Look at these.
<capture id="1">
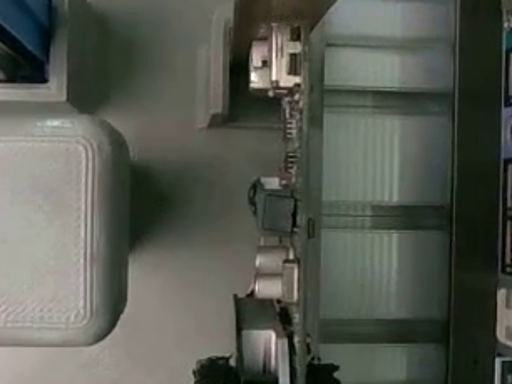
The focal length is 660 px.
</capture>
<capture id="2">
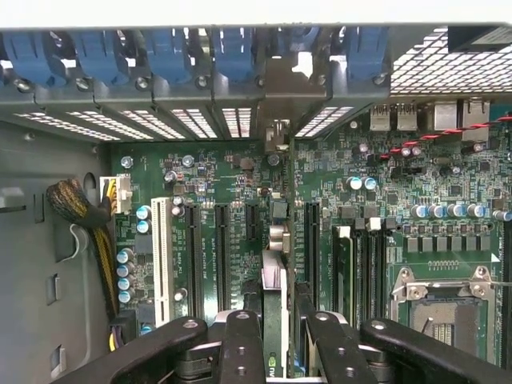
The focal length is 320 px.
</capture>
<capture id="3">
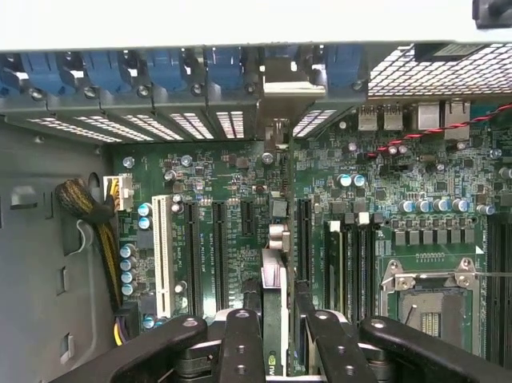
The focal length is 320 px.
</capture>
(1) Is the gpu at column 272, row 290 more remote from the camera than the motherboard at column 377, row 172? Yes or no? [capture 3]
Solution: no
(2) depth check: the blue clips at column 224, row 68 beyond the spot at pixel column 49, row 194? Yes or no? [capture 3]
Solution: no
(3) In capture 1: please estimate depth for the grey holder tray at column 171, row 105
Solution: 0.215 meters
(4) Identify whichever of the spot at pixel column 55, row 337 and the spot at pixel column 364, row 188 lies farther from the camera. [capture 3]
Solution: the spot at pixel column 364, row 188
